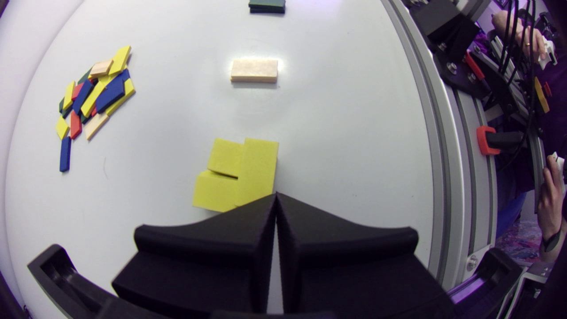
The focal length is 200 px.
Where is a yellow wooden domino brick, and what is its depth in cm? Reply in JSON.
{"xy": [215, 185], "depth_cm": 12.1}
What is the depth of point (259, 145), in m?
0.13
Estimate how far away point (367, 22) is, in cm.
20.4
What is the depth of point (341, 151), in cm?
15.2
